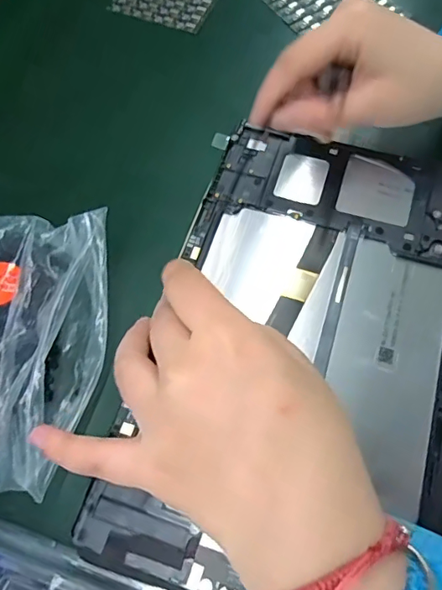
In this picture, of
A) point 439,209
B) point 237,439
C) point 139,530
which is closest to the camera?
point 237,439

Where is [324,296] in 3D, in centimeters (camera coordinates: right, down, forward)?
(5.6, 0.0, 25.6)

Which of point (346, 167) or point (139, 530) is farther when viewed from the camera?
point (346, 167)

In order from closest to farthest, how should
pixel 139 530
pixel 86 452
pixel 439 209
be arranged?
pixel 86 452
pixel 139 530
pixel 439 209

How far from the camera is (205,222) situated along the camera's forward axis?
0.278m

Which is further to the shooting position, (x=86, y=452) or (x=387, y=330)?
(x=387, y=330)

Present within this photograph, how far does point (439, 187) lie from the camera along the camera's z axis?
268 mm

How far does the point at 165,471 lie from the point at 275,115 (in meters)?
0.174

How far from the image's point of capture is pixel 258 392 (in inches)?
6.93

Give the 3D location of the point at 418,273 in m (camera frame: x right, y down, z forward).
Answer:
(0.107, -0.012, 0.255)

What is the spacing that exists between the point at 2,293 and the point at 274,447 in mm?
194

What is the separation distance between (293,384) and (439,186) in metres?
0.161

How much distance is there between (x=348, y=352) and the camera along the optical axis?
0.247m

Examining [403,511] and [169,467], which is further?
[403,511]

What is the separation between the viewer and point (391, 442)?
229 millimetres

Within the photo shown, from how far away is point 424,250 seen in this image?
0.255m

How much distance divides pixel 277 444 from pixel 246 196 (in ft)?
0.501

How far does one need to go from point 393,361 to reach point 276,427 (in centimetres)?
9.7

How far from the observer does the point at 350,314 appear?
0.251 metres

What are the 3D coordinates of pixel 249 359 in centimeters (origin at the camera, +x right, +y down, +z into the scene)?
(1.1, 2.3, 18.3)

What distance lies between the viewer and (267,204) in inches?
10.91

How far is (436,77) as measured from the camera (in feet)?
0.740

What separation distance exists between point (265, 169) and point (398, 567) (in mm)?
205
